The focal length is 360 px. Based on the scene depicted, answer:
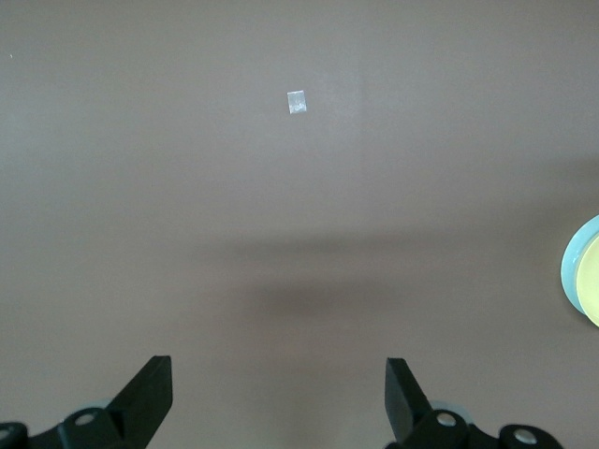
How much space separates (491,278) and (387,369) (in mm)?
478

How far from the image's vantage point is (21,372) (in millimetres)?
621

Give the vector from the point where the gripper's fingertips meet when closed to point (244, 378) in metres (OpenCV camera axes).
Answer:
(-0.085, 0.186, 0.435)

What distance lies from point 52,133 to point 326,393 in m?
0.593

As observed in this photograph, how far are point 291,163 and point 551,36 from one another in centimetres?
39.2

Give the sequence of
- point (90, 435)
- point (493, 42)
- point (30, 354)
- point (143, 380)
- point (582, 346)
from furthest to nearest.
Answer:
point (30, 354), point (582, 346), point (493, 42), point (143, 380), point (90, 435)

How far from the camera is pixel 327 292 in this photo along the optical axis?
0.566 m

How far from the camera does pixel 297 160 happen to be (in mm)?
533

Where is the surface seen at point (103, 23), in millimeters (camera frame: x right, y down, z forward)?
(-285, -293, 515)

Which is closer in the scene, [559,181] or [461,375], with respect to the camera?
[559,181]

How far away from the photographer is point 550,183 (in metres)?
0.519

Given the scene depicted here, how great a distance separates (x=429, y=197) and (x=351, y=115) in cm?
16.5

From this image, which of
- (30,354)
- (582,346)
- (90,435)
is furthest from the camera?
(30,354)

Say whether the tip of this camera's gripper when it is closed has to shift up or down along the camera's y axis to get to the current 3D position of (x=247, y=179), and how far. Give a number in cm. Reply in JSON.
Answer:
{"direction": "up", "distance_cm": 13.6}

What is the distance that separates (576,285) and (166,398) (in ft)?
1.927

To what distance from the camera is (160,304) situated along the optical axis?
58.5 centimetres

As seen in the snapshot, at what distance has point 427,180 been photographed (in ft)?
1.732

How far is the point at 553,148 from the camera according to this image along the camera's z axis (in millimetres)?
511

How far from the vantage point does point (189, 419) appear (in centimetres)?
61.9

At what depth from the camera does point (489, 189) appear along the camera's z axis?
0.525 meters

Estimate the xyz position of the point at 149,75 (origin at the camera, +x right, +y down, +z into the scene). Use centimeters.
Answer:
(-22.3, -22.3, 52.3)

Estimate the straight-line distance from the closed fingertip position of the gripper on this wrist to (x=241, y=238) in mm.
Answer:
405

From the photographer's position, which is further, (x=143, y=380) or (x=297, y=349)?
(x=297, y=349)

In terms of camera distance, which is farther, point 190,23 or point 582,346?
point 582,346

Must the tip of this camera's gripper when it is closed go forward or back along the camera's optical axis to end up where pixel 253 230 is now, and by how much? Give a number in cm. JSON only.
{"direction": "forward", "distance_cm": 39.1}

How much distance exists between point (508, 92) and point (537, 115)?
0.053m

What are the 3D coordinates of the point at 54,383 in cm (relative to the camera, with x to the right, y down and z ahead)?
(-42.8, 26.7, 62.1)
